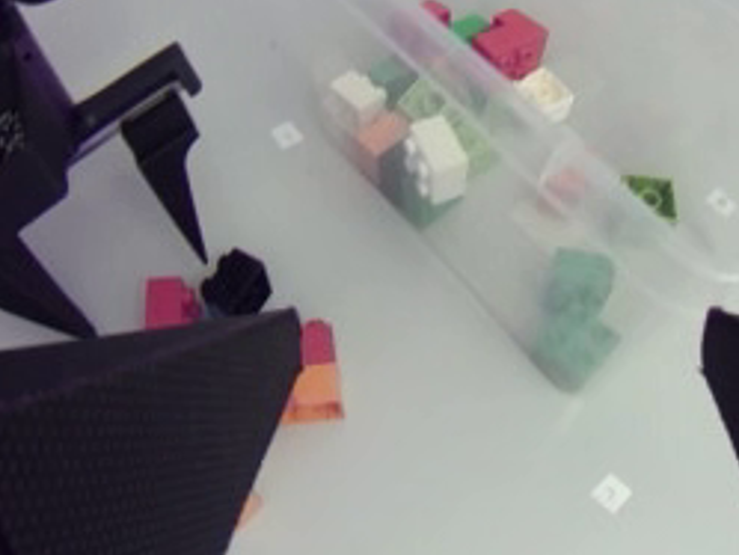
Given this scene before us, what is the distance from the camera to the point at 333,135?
1.307 ft

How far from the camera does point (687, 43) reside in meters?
0.311

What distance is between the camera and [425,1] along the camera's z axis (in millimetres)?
383

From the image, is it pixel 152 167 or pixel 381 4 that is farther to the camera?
pixel 152 167

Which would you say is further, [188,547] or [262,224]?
[262,224]

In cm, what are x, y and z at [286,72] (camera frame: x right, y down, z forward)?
(-6.0, -13.8, 44.8)

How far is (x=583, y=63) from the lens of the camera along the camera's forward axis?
38.1 centimetres

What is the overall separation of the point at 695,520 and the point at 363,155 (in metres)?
0.266

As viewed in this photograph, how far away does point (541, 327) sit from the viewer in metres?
0.306

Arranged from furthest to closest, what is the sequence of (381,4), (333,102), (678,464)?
1. (333,102)
2. (678,464)
3. (381,4)

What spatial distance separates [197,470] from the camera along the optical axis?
0.079m

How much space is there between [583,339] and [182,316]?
18.9 cm

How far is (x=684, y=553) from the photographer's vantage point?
288 millimetres

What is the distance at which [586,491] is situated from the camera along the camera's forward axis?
30.8 cm

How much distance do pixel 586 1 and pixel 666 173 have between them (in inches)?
4.51

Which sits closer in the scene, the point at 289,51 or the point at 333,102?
the point at 333,102

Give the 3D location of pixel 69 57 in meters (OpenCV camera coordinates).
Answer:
(-0.235, -0.152, 0.460)

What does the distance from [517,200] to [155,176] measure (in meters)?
0.159

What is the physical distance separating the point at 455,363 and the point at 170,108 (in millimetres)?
185

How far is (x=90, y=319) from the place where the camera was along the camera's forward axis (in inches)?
14.11

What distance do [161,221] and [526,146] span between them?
25.8 centimetres

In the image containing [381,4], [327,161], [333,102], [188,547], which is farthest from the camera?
[327,161]

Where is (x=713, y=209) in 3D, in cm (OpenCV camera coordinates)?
(19.7, -3.5, 35.2)
